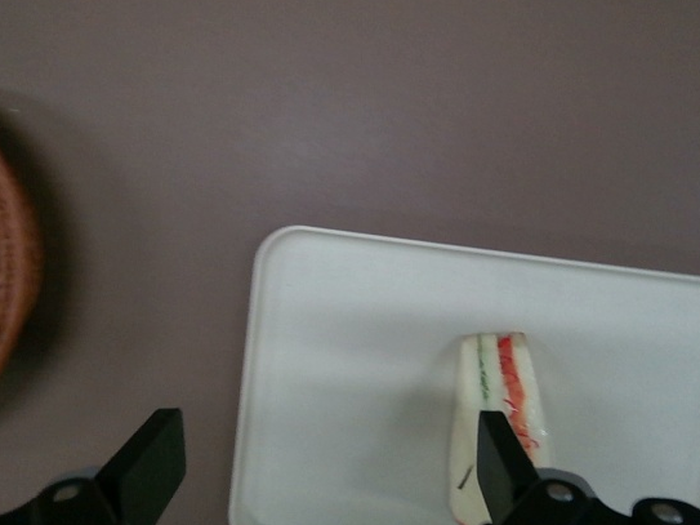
Taking depth into account, what's the distance between the spot at pixel (655, 432) and the spot at pixel (112, 502)? Roughly is fine. -> 40 cm
Please give distance of the spot at pixel (509, 379) from the spot at pixel (491, 361). Roughly is fine. -> 2 cm
Is the spot at pixel (112, 502) nearer to the camera than the spot at pixel (491, 361), or the other way round? -> The spot at pixel (112, 502)
the depth at the spot at pixel (566, 439)? Roughly is fine. -> 38 cm
Tell me the distance between the spot at pixel (566, 439) and the spot at pixel (464, 240). Roughly is fine. -> 17 cm
At what distance from the camera does the spot at pixel (509, 379) appear? Roughly is fine. -> 36 cm
Is the spot at pixel (464, 240) more distant from the camera than 70 cm? -> No
